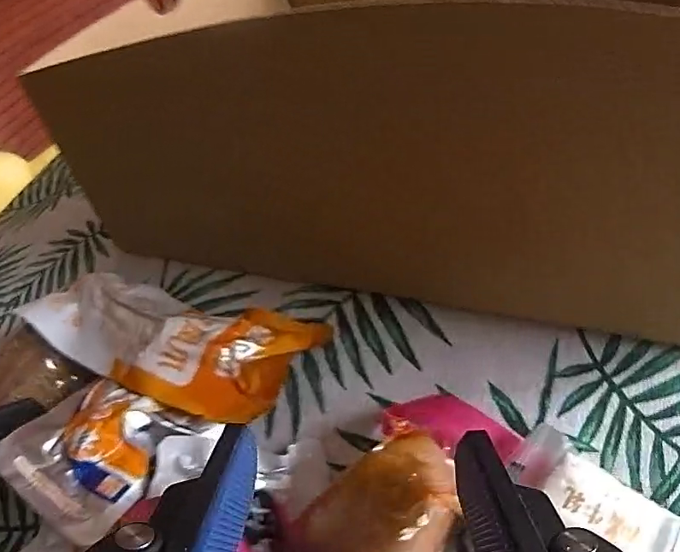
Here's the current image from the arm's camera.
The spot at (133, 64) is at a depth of seventeen centimetres.
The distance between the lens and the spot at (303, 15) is thirteen centimetres.
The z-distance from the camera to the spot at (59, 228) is thirty-four centimetres.
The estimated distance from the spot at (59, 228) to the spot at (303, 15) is twenty-eight centimetres.
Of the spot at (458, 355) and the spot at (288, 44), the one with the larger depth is the spot at (458, 355).
